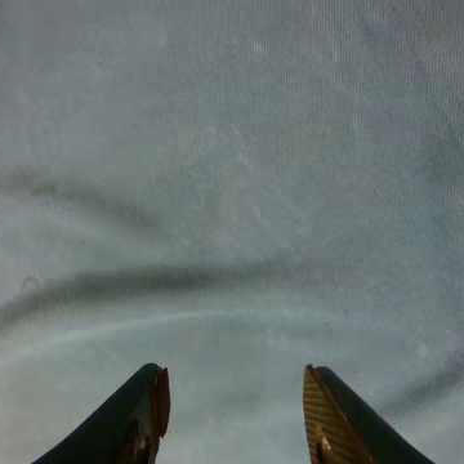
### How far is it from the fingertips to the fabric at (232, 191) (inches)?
~4.3 inches.

